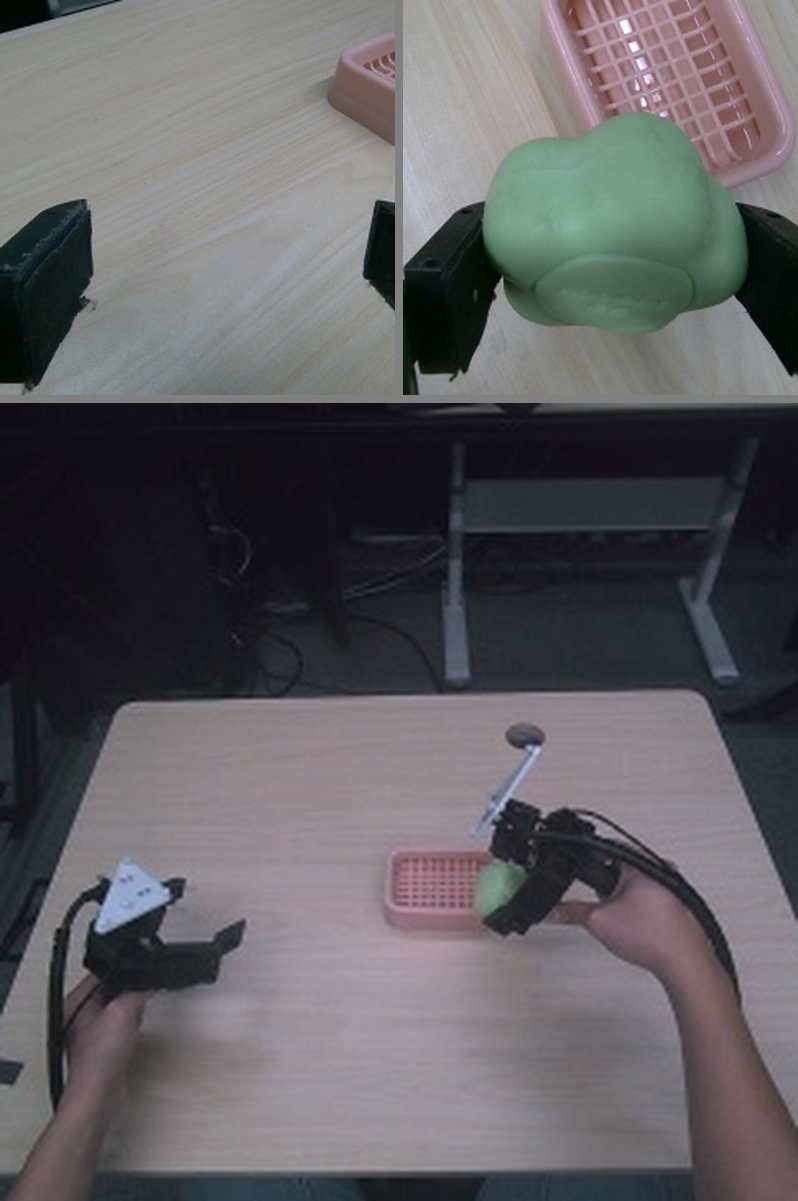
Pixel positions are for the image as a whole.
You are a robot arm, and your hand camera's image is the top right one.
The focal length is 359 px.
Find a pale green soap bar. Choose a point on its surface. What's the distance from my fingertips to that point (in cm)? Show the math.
Where the fingertips would meet: pixel (606, 218), depth ≈ 11.2 cm
Pale green soap bar: pixel (613, 222), depth ≈ 6.6 cm
Forward = object depth - fingertip depth = 6.6 - 11.2 = -4.6 cm
Right of the fingertips ≈ -0.2 cm
Down from the fingertips ≈ -0.2 cm
Distance = √(forward² + right² + down²) = √((-4.6)² + (-0.2)² + (-0.2)²) = 4.6 cm
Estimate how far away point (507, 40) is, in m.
0.19
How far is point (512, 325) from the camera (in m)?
0.18
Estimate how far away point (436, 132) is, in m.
0.18
